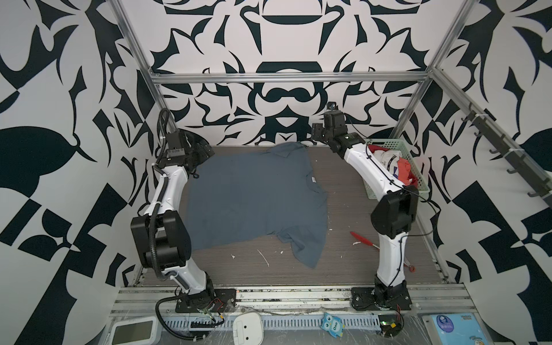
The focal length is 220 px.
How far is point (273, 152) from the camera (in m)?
1.18
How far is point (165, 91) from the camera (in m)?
1.02
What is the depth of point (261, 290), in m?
0.78
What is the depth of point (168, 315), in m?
0.73
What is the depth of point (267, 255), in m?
0.86
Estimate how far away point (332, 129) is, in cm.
69.7
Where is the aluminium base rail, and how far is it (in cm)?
(130, 300), 76.7 cm
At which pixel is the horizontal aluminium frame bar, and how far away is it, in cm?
(152, 74), 93.6 cm
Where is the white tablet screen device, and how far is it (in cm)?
(136, 328), 85.8 cm
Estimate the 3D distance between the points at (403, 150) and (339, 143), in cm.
66.5
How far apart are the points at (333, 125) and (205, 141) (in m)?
0.47
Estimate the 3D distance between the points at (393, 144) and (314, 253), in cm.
74.2
